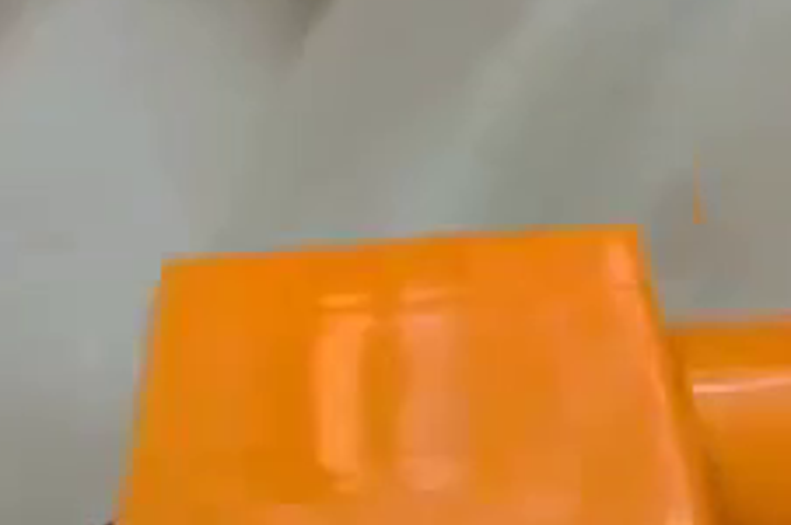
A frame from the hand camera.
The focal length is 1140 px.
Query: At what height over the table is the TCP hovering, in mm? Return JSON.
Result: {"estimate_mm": 118}
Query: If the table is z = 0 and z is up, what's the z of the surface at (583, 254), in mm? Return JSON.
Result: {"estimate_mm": 142}
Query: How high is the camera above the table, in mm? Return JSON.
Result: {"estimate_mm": 215}
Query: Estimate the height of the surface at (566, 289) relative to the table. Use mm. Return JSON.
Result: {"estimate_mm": 143}
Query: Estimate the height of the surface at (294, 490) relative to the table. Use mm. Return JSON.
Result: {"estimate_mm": 142}
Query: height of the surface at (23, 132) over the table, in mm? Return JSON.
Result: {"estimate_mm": 0}
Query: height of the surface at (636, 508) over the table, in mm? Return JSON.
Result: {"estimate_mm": 154}
